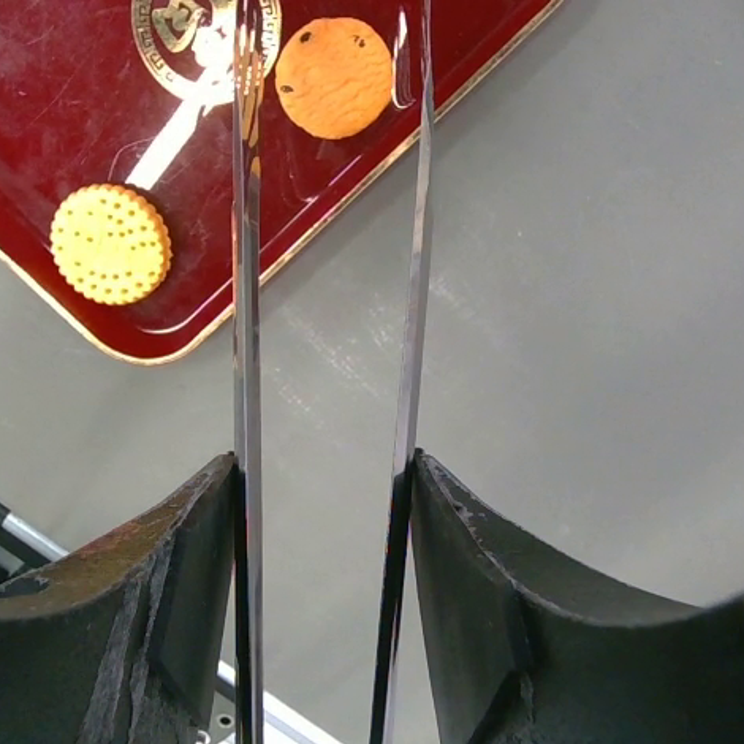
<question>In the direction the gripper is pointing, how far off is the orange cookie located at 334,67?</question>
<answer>In the pointing direction, the distance still to close between the jaws and the orange cookie located at 334,67 is 155 mm.</answer>
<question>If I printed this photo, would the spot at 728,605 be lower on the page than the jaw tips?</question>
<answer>Yes.</answer>
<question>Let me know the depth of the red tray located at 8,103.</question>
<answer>The camera depth at the red tray located at 8,103 is 239 mm.</answer>
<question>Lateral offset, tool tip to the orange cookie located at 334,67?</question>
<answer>Lining my fingers up with the orange cookie located at 334,67 takes a sideways move of 2 mm to the right.</answer>
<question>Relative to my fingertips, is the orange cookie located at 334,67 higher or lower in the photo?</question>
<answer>The orange cookie located at 334,67 is higher in the photo.</answer>
